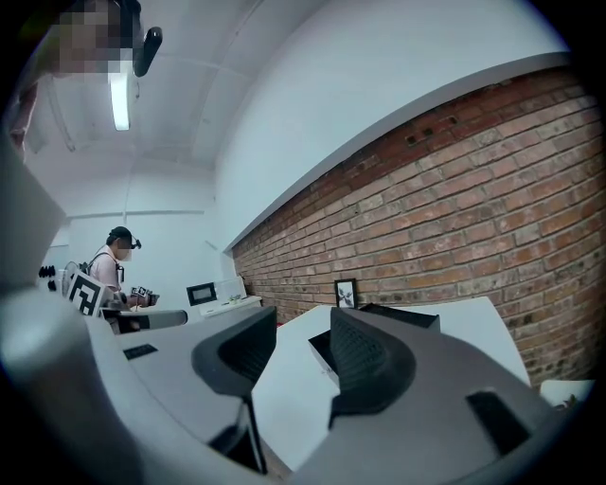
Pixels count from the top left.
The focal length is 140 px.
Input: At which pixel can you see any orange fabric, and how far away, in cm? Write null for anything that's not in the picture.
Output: null
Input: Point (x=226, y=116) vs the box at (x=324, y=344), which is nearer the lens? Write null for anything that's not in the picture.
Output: The box at (x=324, y=344)
